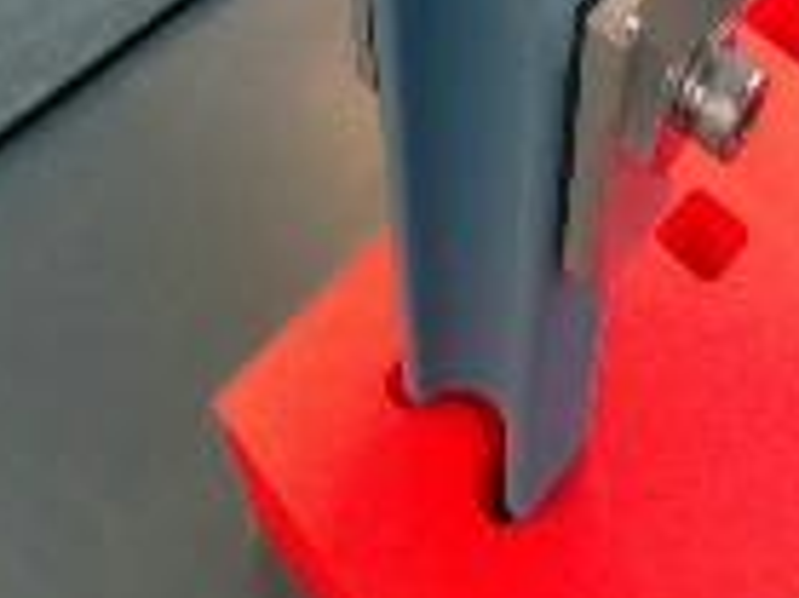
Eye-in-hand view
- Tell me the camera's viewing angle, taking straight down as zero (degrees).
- Roughly 37 deg
